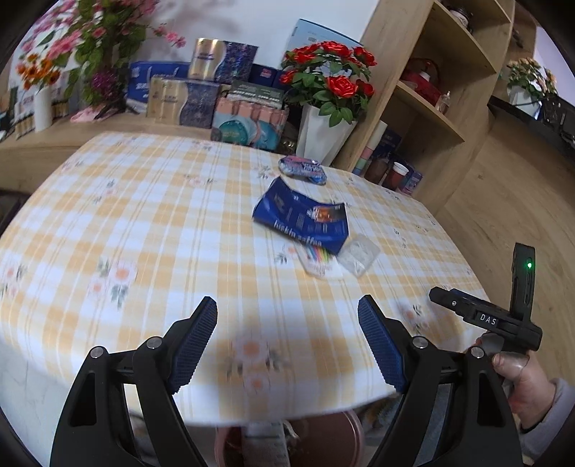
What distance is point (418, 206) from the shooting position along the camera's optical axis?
0.758 metres

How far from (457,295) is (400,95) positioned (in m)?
0.769

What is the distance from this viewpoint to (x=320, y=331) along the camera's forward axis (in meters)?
0.249

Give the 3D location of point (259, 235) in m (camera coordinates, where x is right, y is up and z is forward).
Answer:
(-0.040, 0.005, 0.333)

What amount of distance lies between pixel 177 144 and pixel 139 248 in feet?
1.119

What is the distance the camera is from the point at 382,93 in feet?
1.646

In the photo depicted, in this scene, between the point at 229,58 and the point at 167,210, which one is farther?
the point at 229,58

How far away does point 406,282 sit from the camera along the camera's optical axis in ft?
1.222

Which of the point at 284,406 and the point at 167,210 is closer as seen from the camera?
the point at 284,406

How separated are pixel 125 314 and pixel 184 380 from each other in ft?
0.576

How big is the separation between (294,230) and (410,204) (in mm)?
612

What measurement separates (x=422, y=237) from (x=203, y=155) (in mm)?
619

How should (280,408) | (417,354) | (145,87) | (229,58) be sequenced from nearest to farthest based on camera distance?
1. (417,354)
2. (280,408)
3. (229,58)
4. (145,87)

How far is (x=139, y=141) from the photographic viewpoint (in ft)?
1.409

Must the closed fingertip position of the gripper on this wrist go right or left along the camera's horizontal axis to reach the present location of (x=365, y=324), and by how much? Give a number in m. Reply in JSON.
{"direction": "right", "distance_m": 0.041}

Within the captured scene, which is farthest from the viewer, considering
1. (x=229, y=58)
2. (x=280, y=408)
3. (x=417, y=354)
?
(x=229, y=58)

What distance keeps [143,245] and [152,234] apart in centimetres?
2.2

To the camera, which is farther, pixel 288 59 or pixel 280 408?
pixel 288 59

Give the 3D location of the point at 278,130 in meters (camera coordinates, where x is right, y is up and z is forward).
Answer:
(-0.020, 0.300, 0.561)

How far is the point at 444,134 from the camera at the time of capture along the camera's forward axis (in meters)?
0.682

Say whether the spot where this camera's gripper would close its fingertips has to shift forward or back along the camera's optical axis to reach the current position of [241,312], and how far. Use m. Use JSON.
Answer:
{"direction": "forward", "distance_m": 0.104}

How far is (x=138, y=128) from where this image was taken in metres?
0.542

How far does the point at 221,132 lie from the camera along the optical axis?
54.5cm

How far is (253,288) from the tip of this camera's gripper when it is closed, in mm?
140

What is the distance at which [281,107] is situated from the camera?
0.628 m

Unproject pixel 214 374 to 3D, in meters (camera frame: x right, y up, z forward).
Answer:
(-0.068, -0.129, 0.175)

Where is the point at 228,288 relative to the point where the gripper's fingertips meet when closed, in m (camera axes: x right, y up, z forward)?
(-0.067, -0.024, 0.121)
